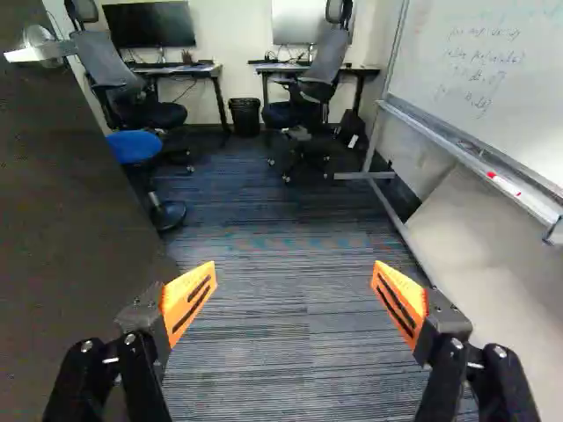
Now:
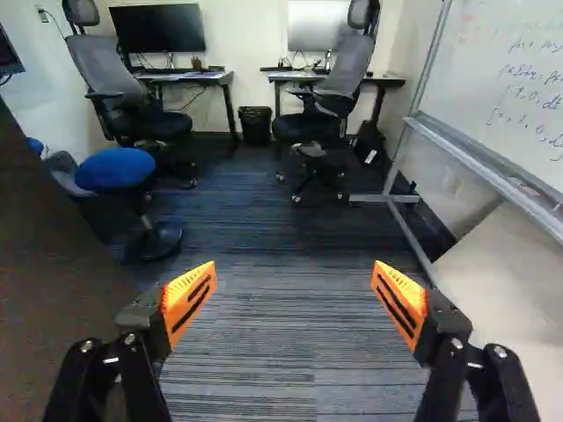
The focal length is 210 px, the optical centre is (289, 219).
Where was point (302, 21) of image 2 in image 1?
[285, 17]
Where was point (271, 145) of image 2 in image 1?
[261, 134]
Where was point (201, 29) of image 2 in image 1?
[190, 26]
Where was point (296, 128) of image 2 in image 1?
[284, 114]
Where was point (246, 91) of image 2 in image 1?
[235, 84]
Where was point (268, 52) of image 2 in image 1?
[255, 46]
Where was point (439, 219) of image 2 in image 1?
[410, 189]
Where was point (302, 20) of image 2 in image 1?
[285, 16]
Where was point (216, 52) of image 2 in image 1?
[205, 47]
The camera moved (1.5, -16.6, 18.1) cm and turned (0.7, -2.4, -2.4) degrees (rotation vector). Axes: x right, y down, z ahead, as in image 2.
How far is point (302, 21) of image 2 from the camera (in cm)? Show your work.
Same point in image 1: (285, 17)
Lens distortion: small
Without the rotation = (285, 17) rotated by (-0.7, 2.4, 2.4) degrees = (302, 22)
Shift in y = 22 − 21 = 1 px, too small to triangulate
Depth by eye ≈ 187.1 cm
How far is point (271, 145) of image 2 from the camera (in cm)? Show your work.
Same point in image 1: (261, 134)
Lens distortion: small
Without the rotation = (261, 134) rotated by (-0.7, 2.4, 2.4) degrees = (274, 136)
Shift in y = 136 − 145 = -9 px, too small to triangulate
Depth by eye ≈ 262.3 cm
